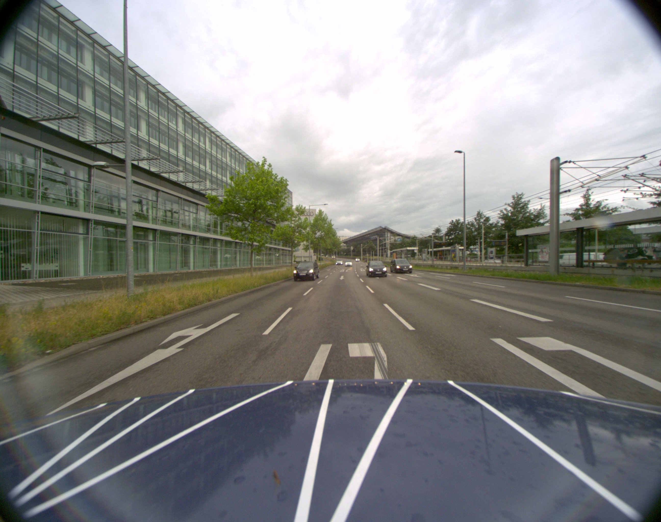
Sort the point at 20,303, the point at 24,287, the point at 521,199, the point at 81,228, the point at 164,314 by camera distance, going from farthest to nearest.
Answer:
the point at 521,199, the point at 81,228, the point at 24,287, the point at 20,303, the point at 164,314

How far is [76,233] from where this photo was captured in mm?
15902

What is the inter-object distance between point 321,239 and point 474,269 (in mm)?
29278

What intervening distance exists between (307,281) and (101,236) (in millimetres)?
15964

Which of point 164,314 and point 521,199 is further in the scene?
point 521,199

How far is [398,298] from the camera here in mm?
9817

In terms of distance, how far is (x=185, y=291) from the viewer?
10855 mm

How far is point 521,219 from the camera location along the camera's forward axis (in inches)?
1820

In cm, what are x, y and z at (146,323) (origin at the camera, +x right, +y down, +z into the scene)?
(-514, 165, 644)

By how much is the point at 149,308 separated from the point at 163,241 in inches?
796

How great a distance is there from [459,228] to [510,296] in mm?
68388

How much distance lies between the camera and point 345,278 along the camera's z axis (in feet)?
69.4

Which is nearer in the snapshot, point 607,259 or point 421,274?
point 607,259

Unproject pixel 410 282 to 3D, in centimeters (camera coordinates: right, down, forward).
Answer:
(544, 131, 1612)

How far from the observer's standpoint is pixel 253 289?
541 inches

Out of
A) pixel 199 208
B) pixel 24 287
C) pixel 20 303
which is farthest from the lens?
pixel 199 208

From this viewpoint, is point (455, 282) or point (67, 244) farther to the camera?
point (67, 244)

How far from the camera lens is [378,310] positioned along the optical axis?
7.66m

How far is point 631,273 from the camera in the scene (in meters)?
10.8

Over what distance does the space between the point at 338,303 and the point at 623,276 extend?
13.8 m

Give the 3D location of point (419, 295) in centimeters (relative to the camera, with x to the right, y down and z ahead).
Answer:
(402, 143, 1061)

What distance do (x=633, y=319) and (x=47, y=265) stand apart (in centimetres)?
2726

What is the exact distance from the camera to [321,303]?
936 cm
